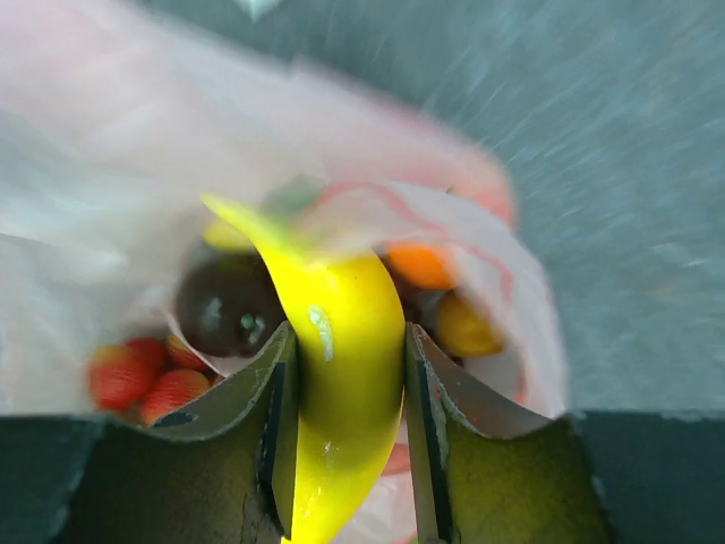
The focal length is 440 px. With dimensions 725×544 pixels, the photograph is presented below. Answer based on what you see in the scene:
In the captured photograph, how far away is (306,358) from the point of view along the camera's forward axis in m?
0.136

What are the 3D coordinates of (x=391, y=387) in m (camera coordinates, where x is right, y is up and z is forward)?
(0.010, -0.036, 0.140)

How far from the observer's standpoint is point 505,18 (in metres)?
0.320

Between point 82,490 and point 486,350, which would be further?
point 486,350

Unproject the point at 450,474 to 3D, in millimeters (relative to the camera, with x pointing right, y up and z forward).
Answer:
(15, -32, 71)

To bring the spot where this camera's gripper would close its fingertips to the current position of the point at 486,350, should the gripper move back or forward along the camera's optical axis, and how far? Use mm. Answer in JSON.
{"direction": "forward", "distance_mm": 124}

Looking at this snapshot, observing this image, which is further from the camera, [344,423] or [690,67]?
[690,67]

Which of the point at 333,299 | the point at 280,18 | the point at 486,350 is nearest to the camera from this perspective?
the point at 333,299

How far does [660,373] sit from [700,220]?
0.125 metres

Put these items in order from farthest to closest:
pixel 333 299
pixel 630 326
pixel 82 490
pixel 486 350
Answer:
pixel 630 326 → pixel 486 350 → pixel 333 299 → pixel 82 490

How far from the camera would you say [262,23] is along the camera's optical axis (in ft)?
1.004

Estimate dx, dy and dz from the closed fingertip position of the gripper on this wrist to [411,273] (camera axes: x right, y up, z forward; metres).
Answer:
(0.034, 0.020, 0.131)

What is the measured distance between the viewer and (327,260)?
0.131m

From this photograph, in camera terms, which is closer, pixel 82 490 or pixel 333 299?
pixel 82 490

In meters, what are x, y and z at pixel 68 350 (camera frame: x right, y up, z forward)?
(-0.207, -0.055, 0.312)

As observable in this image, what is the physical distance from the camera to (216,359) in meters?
0.256

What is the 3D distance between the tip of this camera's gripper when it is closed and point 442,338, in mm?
150

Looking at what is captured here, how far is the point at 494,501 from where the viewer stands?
0.057 metres

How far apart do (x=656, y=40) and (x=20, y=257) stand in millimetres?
489

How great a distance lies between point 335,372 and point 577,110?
0.989 ft

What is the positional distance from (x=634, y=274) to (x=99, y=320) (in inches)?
15.85

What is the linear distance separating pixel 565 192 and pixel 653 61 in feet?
0.389

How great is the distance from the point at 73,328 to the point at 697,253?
47.5 centimetres

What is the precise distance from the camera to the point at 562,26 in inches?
12.76

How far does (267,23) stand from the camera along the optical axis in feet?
1.005

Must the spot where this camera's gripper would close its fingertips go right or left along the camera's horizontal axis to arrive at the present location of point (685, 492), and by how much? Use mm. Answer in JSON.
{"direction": "right", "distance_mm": 25}

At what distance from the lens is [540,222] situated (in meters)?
0.334
